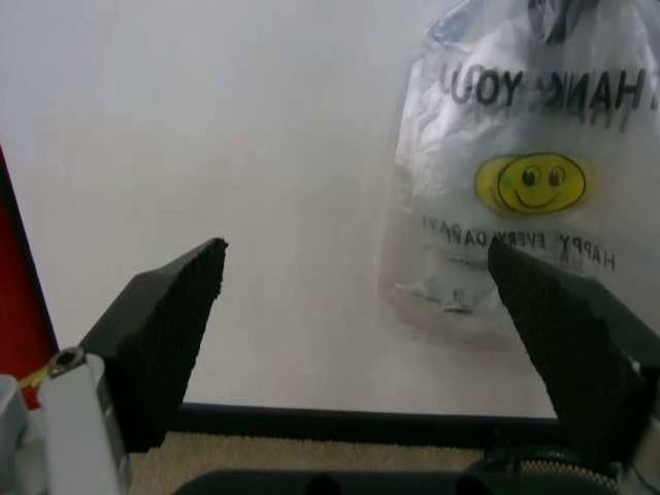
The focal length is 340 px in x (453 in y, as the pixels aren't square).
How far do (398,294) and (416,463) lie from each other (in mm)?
264

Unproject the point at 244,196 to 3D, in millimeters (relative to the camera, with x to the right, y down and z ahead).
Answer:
(-128, -59, 501)

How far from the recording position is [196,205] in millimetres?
510

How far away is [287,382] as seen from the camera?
587mm

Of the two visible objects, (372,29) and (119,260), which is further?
(119,260)

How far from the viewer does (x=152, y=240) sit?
0.53 meters

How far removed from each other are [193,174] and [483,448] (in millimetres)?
594

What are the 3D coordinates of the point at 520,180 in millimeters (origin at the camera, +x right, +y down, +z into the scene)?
(238, -64, 423)

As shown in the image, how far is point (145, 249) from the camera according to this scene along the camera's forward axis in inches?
21.06

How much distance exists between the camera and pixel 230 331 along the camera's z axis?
1.856ft

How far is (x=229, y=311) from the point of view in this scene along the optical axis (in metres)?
0.56

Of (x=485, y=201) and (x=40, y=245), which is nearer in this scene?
(x=485, y=201)

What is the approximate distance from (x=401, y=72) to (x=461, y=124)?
9.4 cm

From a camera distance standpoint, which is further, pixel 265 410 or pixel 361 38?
pixel 265 410

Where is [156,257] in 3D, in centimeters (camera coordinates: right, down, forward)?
(-28.1, 1.0, 53.8)

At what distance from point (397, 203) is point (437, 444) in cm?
35.7

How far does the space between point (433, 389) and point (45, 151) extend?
0.68 metres

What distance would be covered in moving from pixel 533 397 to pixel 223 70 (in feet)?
2.04

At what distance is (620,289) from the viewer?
39.9 centimetres

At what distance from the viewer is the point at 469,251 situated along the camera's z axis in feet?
1.44

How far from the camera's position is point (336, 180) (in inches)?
19.14
